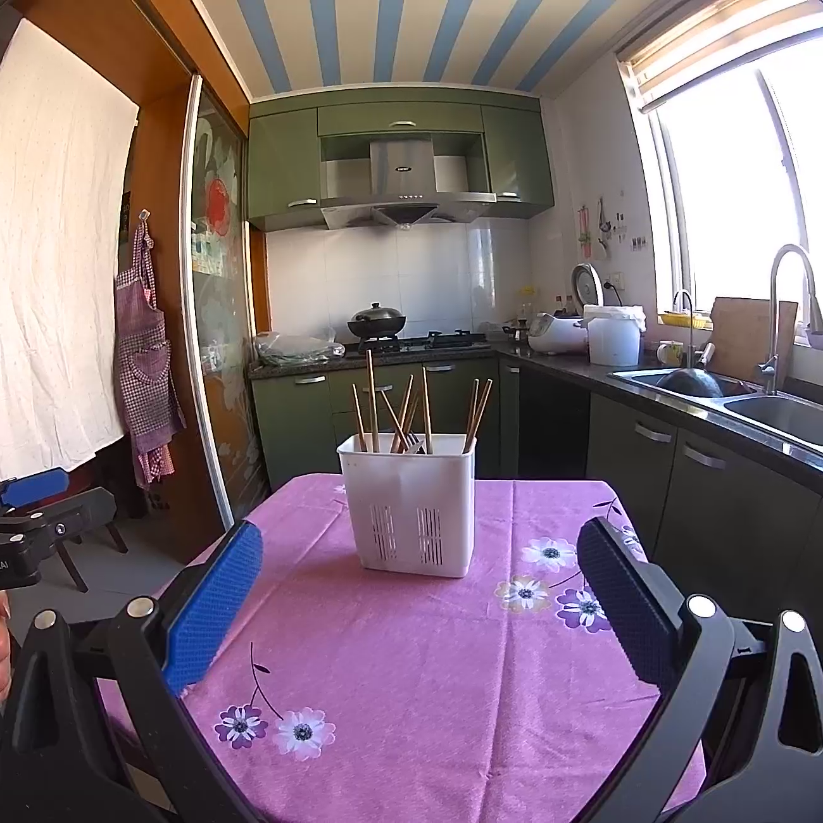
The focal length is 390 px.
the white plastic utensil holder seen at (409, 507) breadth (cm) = 14
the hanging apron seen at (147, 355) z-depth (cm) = 116
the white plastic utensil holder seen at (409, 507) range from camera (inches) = 16
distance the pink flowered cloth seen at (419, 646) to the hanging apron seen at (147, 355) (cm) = 136
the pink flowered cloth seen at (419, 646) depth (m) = 0.32
